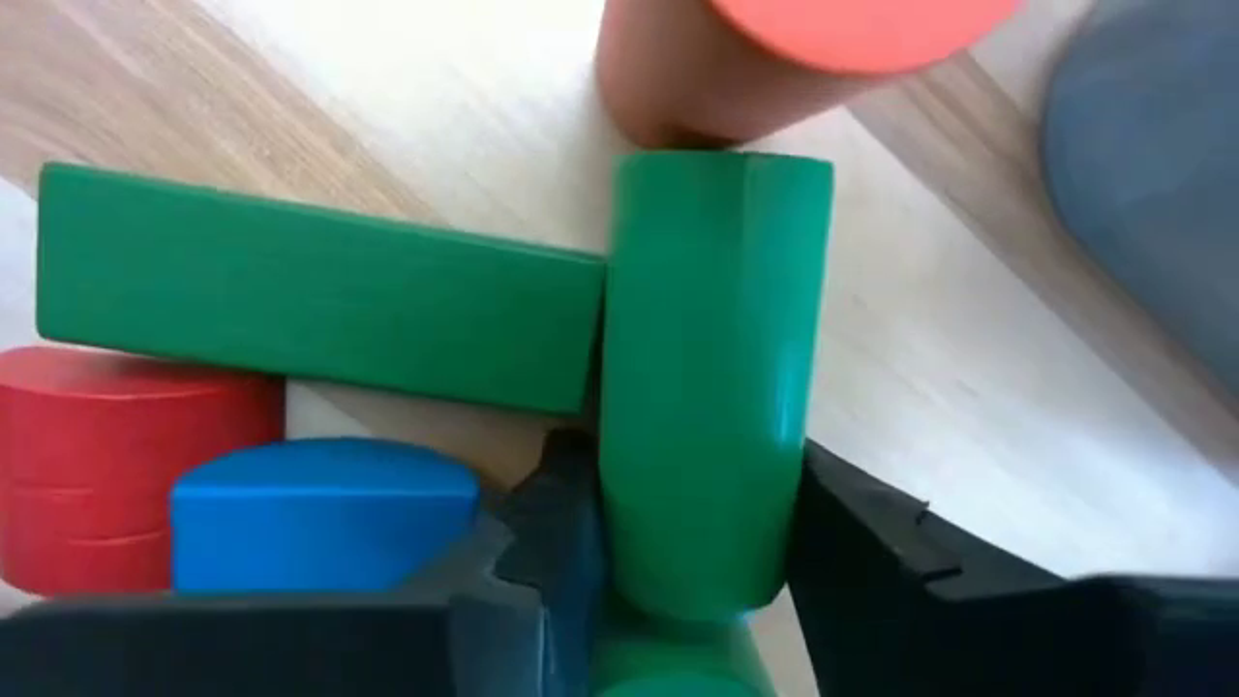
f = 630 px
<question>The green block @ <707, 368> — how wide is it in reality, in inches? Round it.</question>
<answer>From the image, the width of the green block @ <707, 368> is estimated at 1 in.</answer>
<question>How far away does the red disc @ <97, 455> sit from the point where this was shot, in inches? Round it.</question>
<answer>From the lens, the red disc @ <97, 455> is about 3 in away.</answer>
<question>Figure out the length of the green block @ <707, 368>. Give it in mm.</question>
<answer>At full length, the green block @ <707, 368> measures close to 61 mm.</answer>
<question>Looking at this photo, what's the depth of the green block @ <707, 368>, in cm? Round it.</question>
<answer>From the viewpoint of this photo, the green block @ <707, 368> is 8 cm away.</answer>
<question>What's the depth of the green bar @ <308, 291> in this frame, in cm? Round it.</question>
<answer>The green bar @ <308, 291> appears at a camera distance of 8 cm.</answer>
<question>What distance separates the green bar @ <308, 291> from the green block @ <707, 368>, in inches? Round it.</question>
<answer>distance from the green bar @ <308, 291> to the green block @ <707, 368> is roughly 2 in</answer>
